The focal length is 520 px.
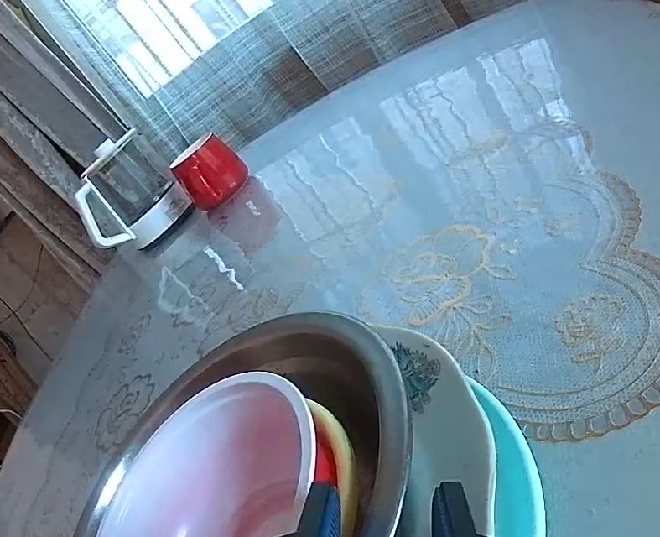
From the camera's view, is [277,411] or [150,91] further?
[150,91]

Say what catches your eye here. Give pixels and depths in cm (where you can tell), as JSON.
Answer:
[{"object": "teal plate", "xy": [518, 487]}, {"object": "white patterned bowl", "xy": [439, 411], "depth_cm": 15.7}]

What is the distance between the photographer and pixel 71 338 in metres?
0.76

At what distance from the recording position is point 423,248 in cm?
33.7

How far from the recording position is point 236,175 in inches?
28.00

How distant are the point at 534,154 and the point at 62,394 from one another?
0.60 metres

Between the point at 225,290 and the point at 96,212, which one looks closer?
the point at 225,290

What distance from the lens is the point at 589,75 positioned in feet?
1.31

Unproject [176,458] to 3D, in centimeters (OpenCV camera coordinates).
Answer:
(-6.3, 7.4, 19.1)

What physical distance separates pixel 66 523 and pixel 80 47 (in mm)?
1118

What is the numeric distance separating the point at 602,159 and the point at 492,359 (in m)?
0.17

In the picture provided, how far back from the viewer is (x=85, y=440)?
17.66 inches

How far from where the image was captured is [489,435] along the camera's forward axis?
0.450 feet

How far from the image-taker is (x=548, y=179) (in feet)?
1.03

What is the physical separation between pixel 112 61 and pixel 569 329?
1309 mm

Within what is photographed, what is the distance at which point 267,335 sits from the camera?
0.666 ft

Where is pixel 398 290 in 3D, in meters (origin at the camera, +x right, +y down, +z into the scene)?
(0.042, 0.014, 0.317)

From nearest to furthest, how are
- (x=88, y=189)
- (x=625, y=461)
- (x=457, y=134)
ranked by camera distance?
(x=625, y=461)
(x=457, y=134)
(x=88, y=189)
